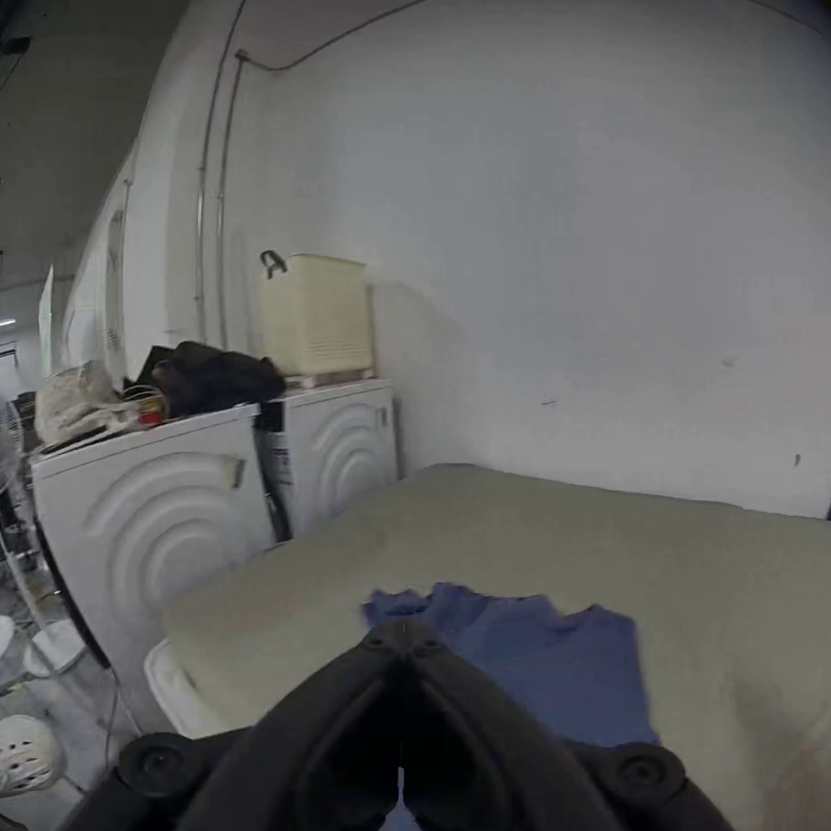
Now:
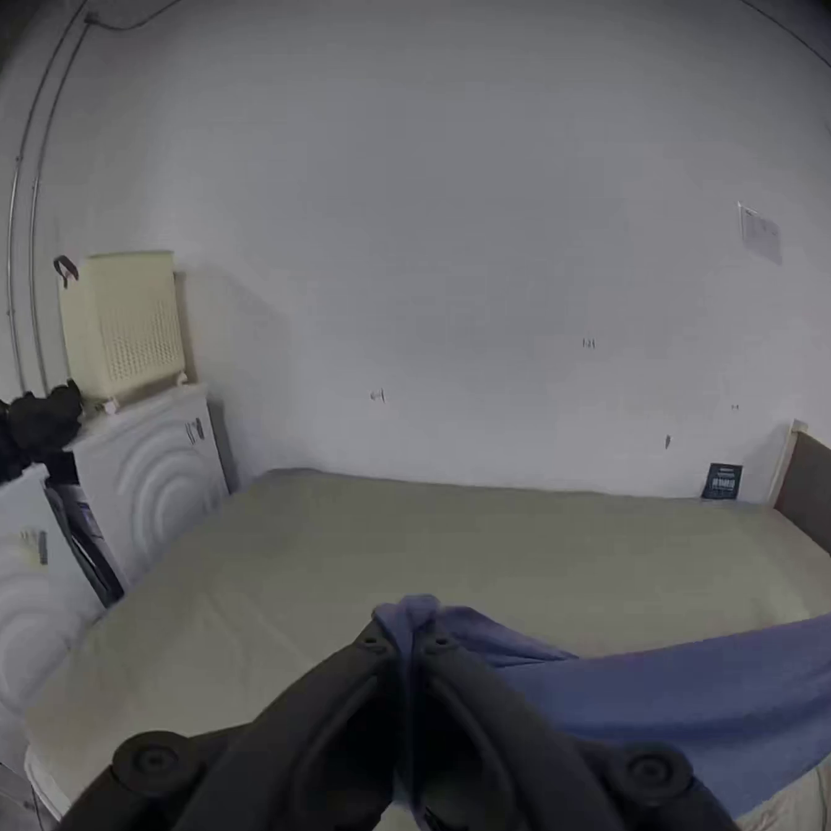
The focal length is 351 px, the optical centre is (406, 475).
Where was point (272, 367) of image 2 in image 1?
[452, 371]
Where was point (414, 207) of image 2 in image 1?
[579, 241]
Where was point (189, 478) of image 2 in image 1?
[370, 456]
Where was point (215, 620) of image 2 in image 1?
[406, 556]
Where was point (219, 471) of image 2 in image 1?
[394, 458]
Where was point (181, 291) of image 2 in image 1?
[370, 300]
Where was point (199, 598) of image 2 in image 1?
[387, 540]
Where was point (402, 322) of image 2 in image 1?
[572, 338]
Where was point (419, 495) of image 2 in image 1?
[581, 491]
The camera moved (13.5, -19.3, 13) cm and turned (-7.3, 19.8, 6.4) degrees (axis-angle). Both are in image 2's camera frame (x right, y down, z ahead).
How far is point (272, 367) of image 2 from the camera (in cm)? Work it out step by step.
Match in image 1: (452, 371)
Lens distortion: too large to triangulate
Depth by eye ~ 111.3 cm
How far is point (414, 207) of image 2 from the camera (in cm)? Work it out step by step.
Match in image 1: (579, 241)
Lens distortion: too large to triangulate
Depth by eye ~ 81.5 cm
